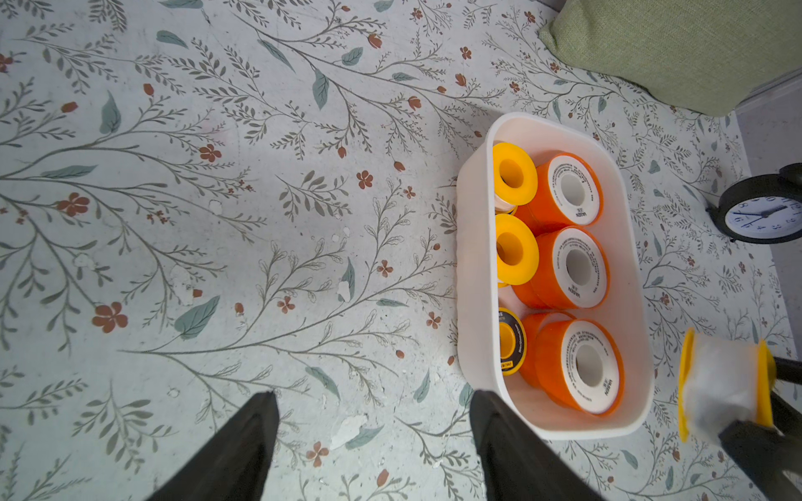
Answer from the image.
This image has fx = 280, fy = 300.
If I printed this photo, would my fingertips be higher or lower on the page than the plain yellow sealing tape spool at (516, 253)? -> The fingertips are lower in the photo.
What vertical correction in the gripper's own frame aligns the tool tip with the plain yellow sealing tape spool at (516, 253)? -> The gripper should go 1.2 in down.
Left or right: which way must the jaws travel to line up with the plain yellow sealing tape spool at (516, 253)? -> From what I can see, right.
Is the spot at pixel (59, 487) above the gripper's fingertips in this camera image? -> No.
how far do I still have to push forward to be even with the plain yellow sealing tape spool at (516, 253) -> 6.3 in or so.
